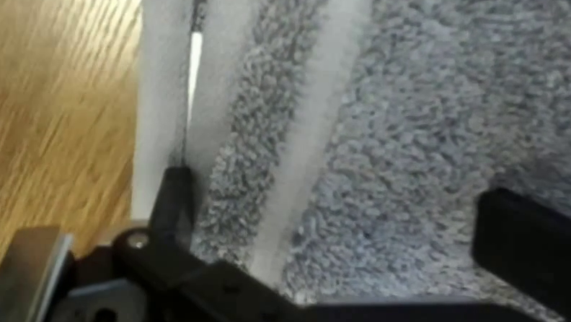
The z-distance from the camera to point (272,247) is 16.2 cm.
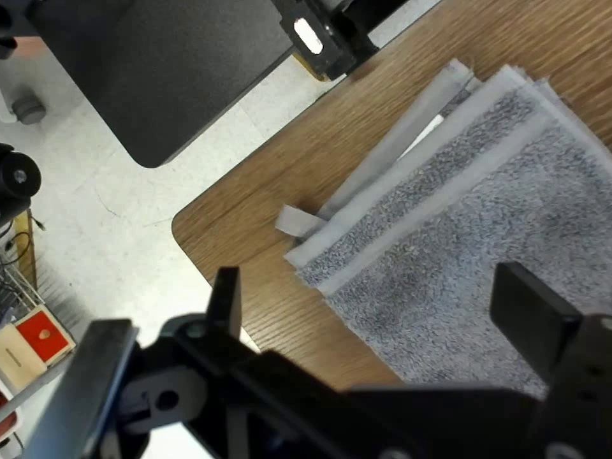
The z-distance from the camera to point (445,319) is 28.2 cm.
